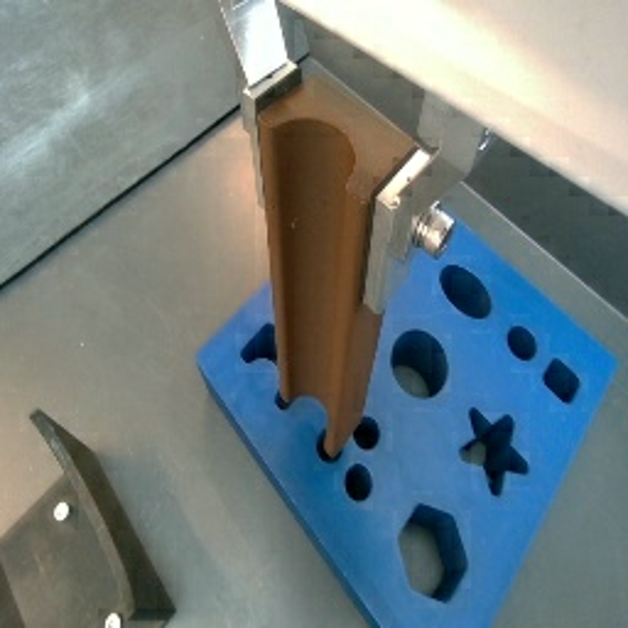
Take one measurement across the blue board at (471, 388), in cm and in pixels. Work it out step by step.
Physical size ≈ 23.7 cm
Endpoints: (295, 512), (571, 319)
Size in pixels = √((571 − 295)² + (512 − 319)²) = 337 px
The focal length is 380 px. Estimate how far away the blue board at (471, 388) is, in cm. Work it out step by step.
Distance from the camera = focal length × physical size / size in pixels = 380 × 23.7 / 337 = 26.7 cm
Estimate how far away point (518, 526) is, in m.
0.24
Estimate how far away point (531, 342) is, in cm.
29.4
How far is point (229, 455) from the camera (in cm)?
30.4
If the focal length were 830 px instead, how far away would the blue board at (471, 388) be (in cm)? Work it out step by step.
Distance from the camera = focal length × physical size / size in pixels = 830 × 23.7 / 337 = 58.4 cm
